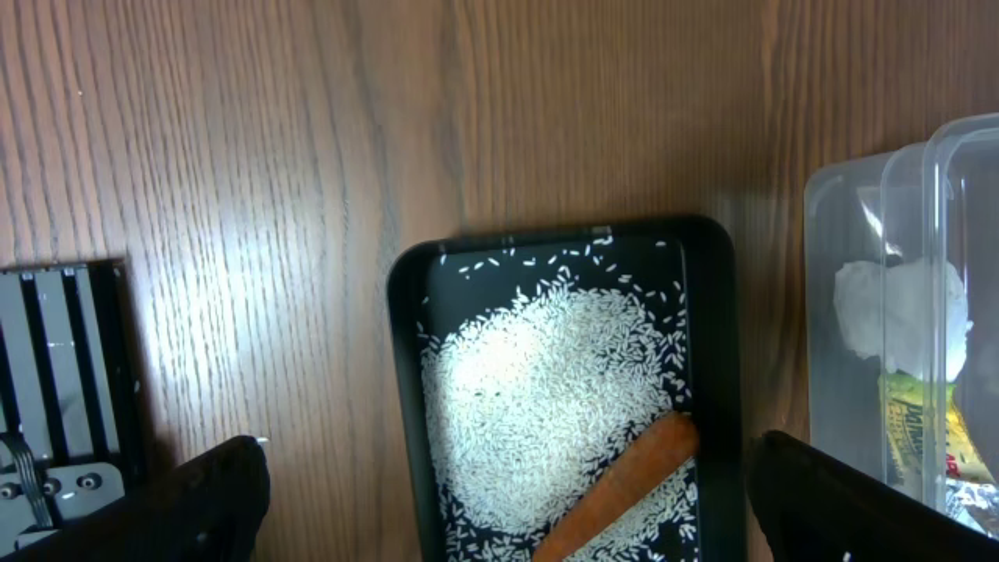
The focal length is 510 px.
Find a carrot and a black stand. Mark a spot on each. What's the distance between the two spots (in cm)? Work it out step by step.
Carrot: pixel (617, 484), depth ~ 30.3 cm
Black stand: pixel (63, 391), depth ~ 26.3 cm
Offset across the image ~ 30.6 cm
Depth offset = 30.3 - 26.3 = 4.0 cm
Distance = sqrt(offset across the image**2 + depth offset**2) = sqrt(30.6**2 + 4.0**2) = 30.9 cm
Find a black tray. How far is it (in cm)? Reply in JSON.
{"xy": [403, 391], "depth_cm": 29.8}
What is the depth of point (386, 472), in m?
0.31
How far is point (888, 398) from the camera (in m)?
0.31
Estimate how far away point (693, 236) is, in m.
0.30
